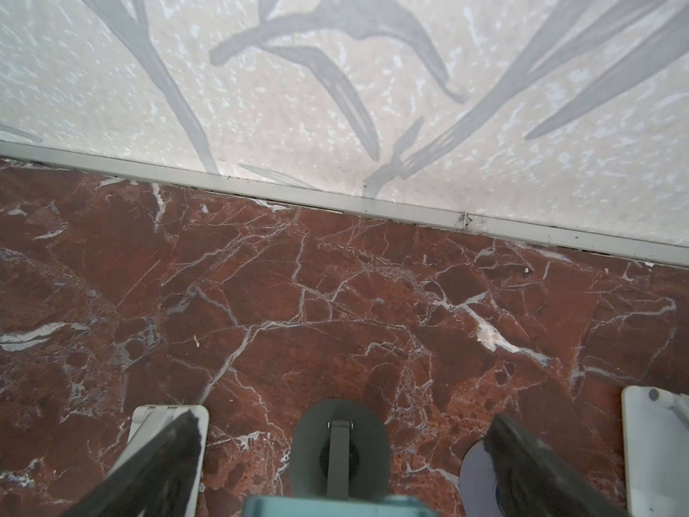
(1) Say the depth of the spot at pixel (273,376). Report lengths in centimeters. No need to be exact.
Solution: 27 cm
(2) Quick one: depth of the spot at pixel (506,136) in centimeters? No need to be exact.
Solution: 26 cm
(3) Who's closer to the camera, the spot at pixel (536,56) or the spot at pixel (391,372)?
Solution: The spot at pixel (536,56)
(4) So how far is the spot at pixel (654,492) from the spot at pixel (391,372) in centimeters? No need to be exact.
Solution: 21 cm
